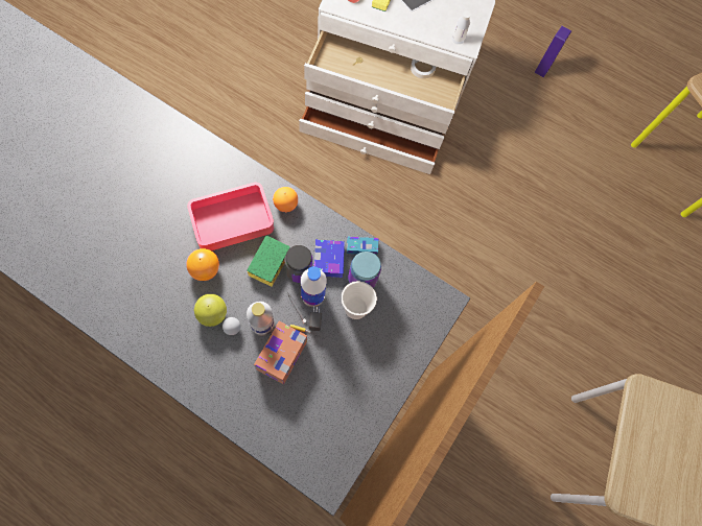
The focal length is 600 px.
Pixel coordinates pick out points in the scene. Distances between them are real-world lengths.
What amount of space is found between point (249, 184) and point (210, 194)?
0.102 meters

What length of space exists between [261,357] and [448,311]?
480mm

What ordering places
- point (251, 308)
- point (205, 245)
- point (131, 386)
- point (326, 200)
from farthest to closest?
point (326, 200)
point (131, 386)
point (205, 245)
point (251, 308)

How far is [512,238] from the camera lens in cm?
260.1

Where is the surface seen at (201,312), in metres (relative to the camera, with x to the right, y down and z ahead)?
(-0.352, 0.116, 1.408)

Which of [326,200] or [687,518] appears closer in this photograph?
[687,518]

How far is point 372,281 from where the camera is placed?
1.443 m

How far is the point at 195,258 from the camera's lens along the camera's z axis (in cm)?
144.7

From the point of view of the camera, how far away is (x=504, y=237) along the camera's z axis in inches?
102.34

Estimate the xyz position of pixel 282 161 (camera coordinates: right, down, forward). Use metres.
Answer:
(-0.301, -0.448, 2.650)

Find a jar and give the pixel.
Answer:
(298, 262)

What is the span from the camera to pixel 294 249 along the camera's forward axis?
1442mm

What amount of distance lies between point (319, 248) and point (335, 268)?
0.067 meters

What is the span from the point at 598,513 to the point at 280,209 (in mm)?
1671

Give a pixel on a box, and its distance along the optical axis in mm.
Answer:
[329,257], 1516 mm

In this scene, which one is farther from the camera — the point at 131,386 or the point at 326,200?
the point at 326,200

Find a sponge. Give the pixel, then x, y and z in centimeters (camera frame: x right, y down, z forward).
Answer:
(268,261), at (-20.4, -0.4, 149.2)

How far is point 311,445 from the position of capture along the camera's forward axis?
139.0 cm

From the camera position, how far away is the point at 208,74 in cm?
277.5

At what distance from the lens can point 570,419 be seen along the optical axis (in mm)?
2359
